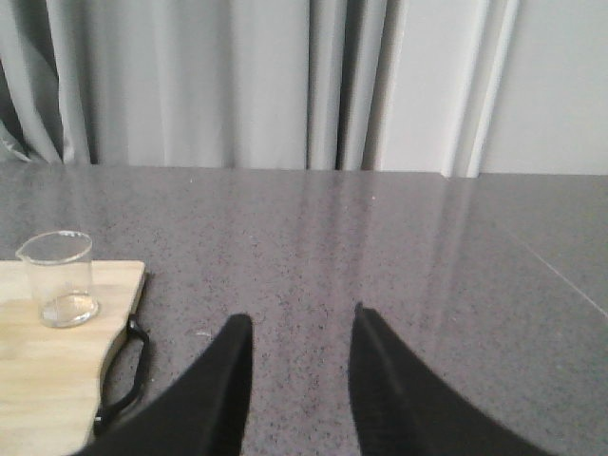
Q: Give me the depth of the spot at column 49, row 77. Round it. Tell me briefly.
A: 69cm.
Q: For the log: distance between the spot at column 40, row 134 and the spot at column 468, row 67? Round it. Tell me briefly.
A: They're about 67cm apart.
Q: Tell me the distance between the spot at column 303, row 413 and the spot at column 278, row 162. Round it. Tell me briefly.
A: Looks like 52cm.
